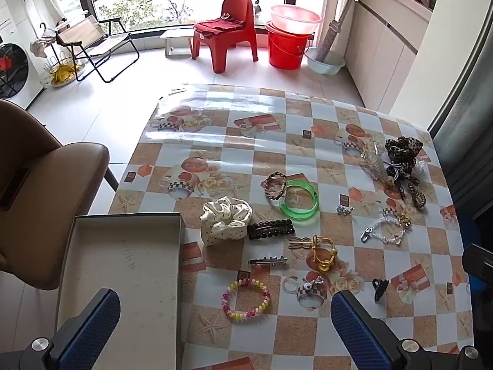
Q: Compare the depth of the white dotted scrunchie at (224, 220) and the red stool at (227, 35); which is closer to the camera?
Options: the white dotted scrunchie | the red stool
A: the white dotted scrunchie
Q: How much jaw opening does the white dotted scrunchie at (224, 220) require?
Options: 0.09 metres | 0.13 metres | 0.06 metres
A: 0.09 metres
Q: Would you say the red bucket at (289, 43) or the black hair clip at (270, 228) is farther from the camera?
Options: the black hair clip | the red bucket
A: the red bucket
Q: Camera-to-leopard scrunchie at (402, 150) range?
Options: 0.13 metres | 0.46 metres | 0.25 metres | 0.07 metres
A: 0.46 metres
